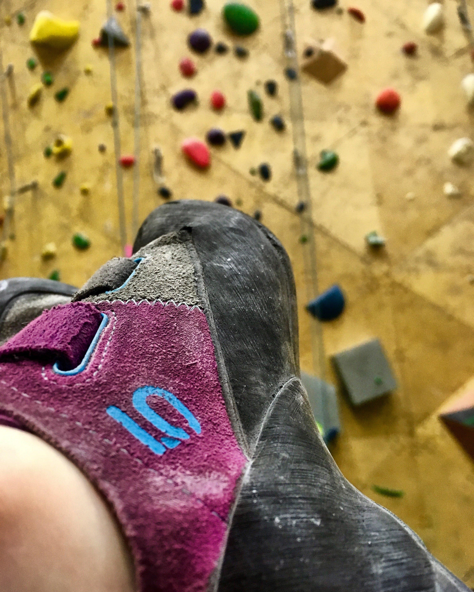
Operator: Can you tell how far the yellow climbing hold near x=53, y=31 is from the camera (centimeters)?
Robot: about 475 centimeters
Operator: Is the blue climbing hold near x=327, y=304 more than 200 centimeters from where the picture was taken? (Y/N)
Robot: Y
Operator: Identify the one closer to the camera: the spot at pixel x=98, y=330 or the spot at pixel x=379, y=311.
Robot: the spot at pixel x=98, y=330
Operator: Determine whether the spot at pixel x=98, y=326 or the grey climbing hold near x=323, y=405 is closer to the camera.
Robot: the spot at pixel x=98, y=326
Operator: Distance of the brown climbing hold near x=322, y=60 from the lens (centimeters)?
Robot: about 431 centimeters
